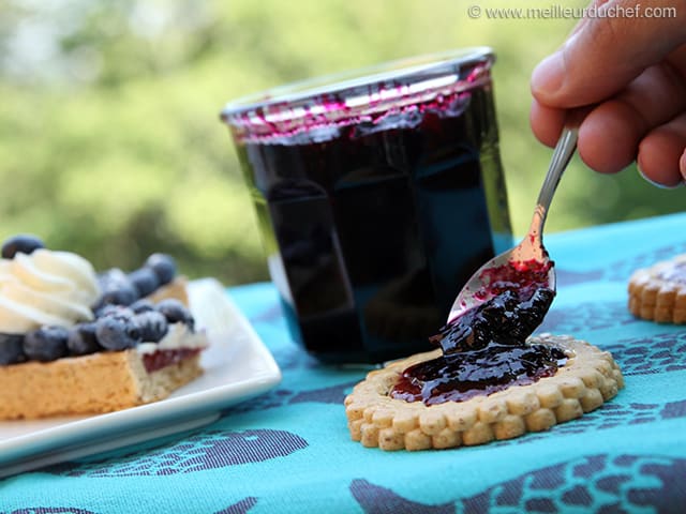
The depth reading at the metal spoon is 0.393 metres.
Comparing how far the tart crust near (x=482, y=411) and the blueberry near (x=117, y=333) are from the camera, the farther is the blueberry.
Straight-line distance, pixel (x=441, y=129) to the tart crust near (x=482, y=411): 0.108 metres.
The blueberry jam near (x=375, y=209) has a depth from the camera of 0.411 metres.
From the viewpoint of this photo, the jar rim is 0.403 metres away.
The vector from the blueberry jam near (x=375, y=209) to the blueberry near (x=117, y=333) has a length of 0.086 metres.
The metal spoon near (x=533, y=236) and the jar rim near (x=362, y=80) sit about 0.066 metres from each other.
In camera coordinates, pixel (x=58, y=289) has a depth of 0.448 metres.
